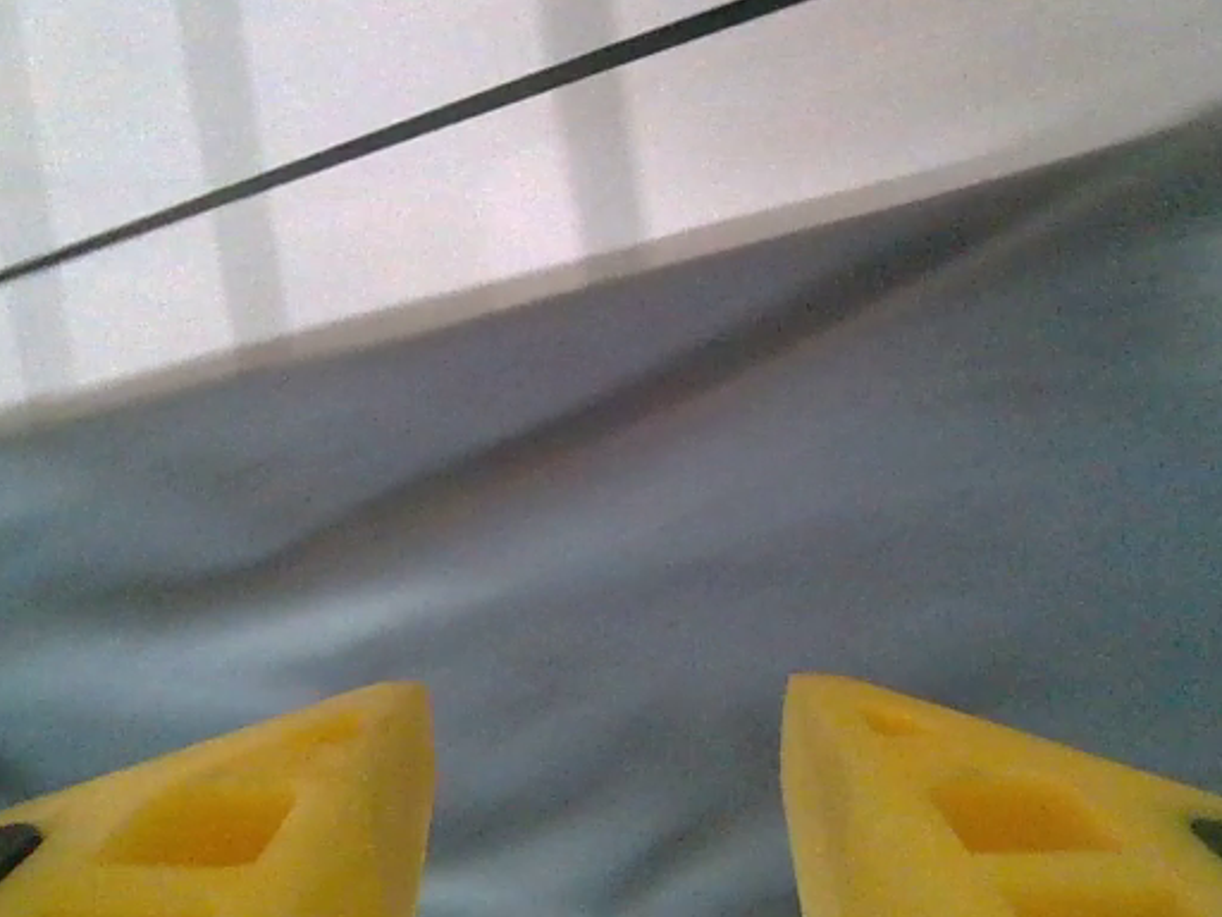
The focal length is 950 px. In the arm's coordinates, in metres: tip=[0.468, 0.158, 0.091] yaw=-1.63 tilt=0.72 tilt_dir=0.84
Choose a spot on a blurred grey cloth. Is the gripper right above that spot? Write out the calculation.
Blurred grey cloth: at (898, 442)
Spot straight below the gripper: (851, 575)
Offset right in the image ≈ 0.008 m
Offset up in the image ≈ 0.021 m
Image right, in the arm's axes = (cos(yaw), sin(yaw)) = (cos(-1.63), sin(-1.63)) = (-0.059, -0.998)
Image up, in the arm's axes = (-sin(yaw), cos(yaw)) = (0.998, -0.059)
Move = offset right · image right + offset up · image up = 0.008 · (-0.059, -0.998) + 0.021 · (0.998, -0.059) = (0.020, -0.009) m
Target = tip + move = (0.468, 0.158) + (0.020, -0.009) = (0.488, 0.149) m
Length of the move = √(0.020² + (-0.009)²) = 0.022 m
Lined up (within 0.02 m)? 0.022 ≥ 0.02, so no
